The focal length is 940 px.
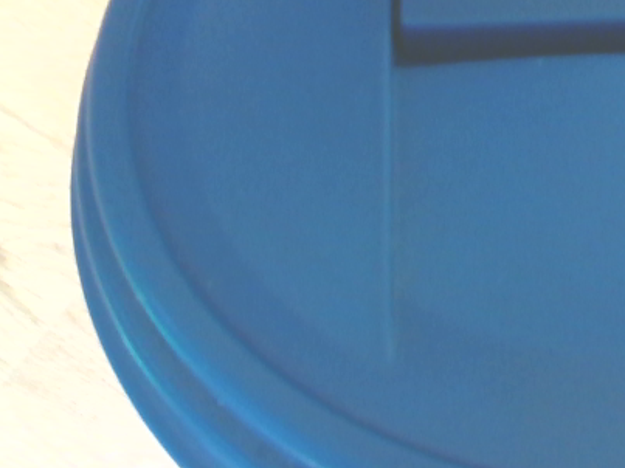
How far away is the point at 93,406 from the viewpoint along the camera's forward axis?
404mm

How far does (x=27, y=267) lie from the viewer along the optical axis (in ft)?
1.212

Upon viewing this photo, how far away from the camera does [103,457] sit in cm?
41.8

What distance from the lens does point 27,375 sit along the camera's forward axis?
0.392m

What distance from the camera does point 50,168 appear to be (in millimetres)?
353

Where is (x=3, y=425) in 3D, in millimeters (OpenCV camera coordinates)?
(-129, 80, 402)

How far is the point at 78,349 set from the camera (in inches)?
15.36

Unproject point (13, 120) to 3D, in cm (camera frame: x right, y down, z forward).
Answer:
(-10.6, -4.0, 34.3)

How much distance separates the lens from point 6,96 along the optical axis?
1.111 ft

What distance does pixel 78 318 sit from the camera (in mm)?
383

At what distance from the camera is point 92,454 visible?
1.366 feet

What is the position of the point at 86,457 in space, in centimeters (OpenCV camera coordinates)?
(-9.9, 9.8, 41.6)
